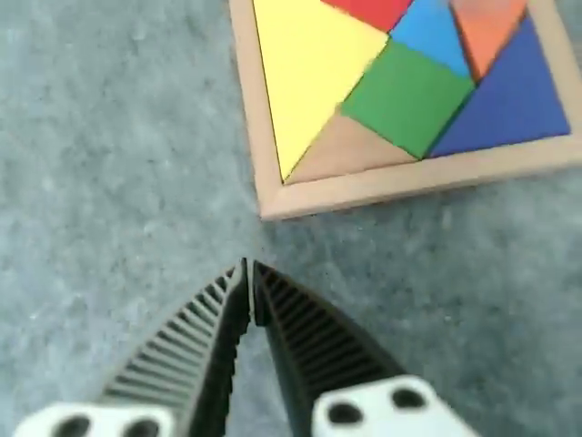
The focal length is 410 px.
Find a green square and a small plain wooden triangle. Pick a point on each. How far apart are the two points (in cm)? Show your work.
Green square: at (406, 96), depth ≈ 15.1 cm
Small plain wooden triangle: at (346, 147), depth ≈ 15.1 cm
Difference across the image ≈ 2.9 cm
Depth difference = 15.1 − 15.1 = 0.0 cm
Distance = √(difference across the image² + depth difference²) = √(2.9² + 0.0²) = 2.9 cm
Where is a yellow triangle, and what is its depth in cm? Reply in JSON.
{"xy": [318, 50], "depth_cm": 15.8}
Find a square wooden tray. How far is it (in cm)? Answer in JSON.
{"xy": [282, 200], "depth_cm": 14.7}
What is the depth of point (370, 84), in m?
0.153
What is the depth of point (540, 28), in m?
0.152
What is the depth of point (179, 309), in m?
0.100
